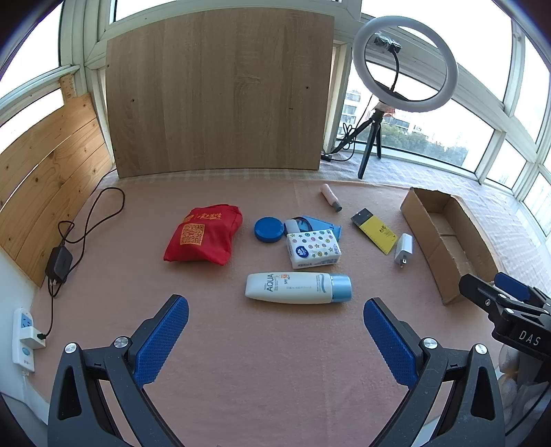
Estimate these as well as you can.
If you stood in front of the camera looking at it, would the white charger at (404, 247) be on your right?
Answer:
No
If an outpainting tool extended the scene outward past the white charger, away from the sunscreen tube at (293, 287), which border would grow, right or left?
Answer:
Right
